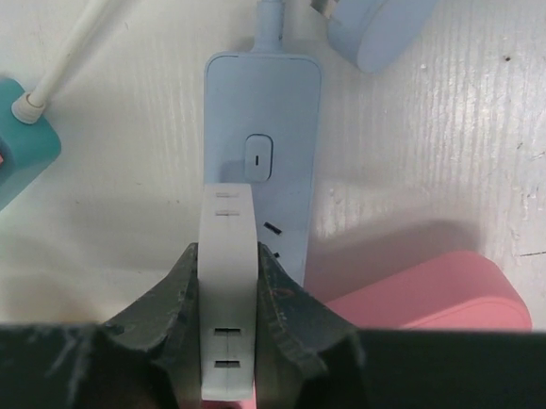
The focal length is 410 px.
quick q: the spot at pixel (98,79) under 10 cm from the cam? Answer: No.
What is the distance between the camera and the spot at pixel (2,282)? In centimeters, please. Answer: 26.2 cm.
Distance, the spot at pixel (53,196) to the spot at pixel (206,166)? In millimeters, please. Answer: 120 mm.
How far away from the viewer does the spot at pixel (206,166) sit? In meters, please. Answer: 0.163 m.
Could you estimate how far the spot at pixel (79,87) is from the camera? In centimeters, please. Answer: 19.5 cm.
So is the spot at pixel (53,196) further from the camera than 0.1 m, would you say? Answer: Yes.
